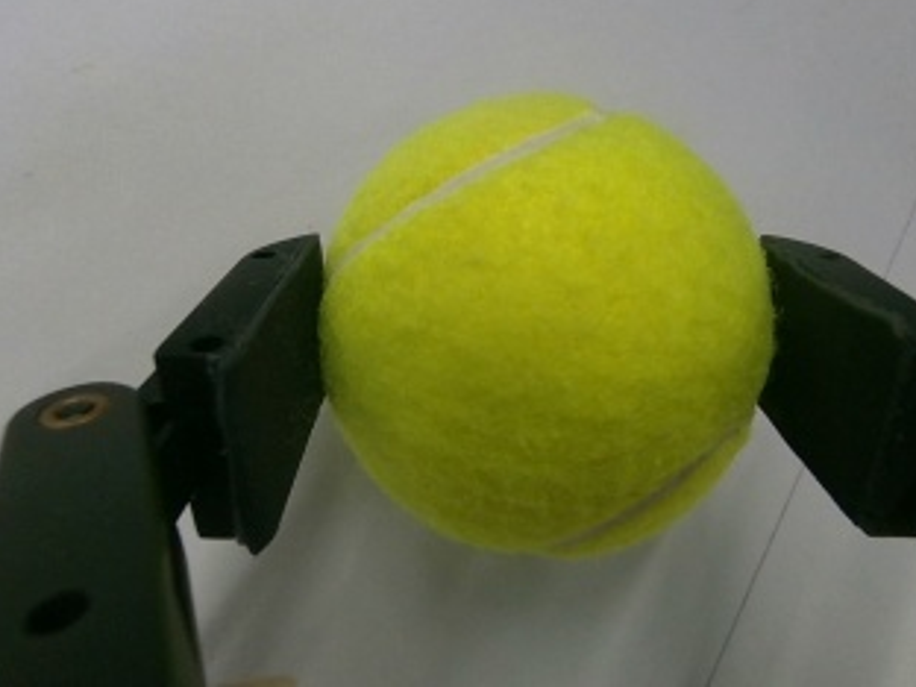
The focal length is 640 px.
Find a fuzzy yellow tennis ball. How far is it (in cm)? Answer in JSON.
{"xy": [544, 330], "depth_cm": 7.4}
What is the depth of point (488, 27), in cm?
16.3
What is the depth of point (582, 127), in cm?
8.3
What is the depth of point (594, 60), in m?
0.167
